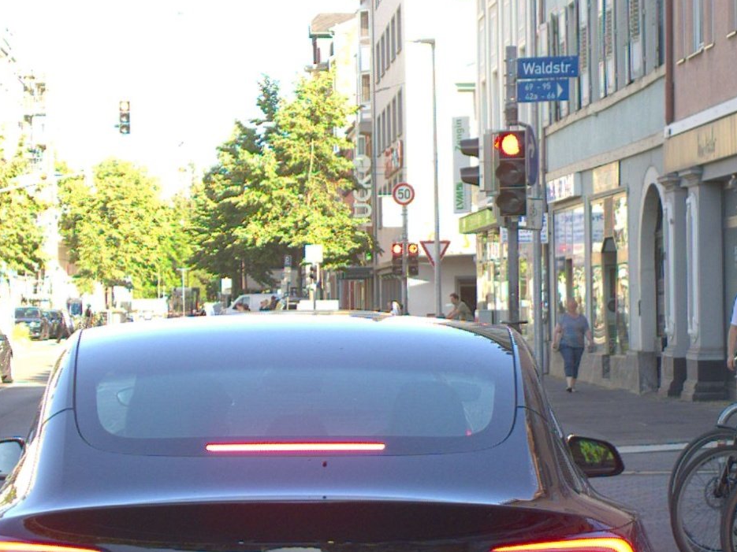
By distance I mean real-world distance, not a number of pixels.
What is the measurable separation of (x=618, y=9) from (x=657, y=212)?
581 cm

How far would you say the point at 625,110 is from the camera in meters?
47.1

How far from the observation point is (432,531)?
5669mm

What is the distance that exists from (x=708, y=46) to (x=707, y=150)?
167 cm

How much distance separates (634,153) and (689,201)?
19.9ft

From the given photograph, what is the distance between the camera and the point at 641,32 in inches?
1783

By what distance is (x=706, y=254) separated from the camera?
39186mm

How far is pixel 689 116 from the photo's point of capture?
40644 millimetres

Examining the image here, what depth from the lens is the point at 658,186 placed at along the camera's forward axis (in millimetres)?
43543

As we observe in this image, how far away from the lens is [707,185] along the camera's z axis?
39147mm

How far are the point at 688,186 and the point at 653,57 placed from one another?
359 centimetres

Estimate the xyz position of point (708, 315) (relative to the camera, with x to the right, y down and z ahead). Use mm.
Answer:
(4909, 566, 39177)

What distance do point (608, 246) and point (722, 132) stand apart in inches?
481

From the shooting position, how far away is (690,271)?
3944 centimetres

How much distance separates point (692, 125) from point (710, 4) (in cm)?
179

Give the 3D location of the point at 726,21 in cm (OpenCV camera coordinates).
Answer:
(503, -356, 3822)

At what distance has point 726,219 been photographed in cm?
3746

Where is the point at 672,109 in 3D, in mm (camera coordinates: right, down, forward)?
(4702, -2558, 42037)
